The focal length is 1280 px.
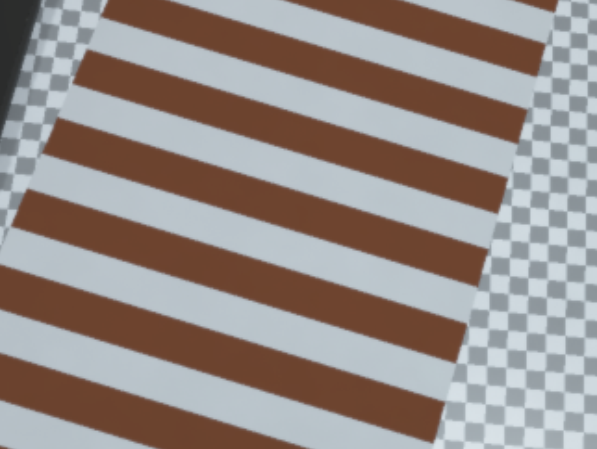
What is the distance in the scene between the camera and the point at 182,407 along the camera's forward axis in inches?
21.29

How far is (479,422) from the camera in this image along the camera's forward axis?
54.3 cm

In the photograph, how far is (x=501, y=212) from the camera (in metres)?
0.58

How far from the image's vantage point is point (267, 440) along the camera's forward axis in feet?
1.76

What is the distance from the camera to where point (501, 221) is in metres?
0.58

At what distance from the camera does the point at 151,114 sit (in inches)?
23.40

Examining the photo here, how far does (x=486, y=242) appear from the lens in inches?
22.68
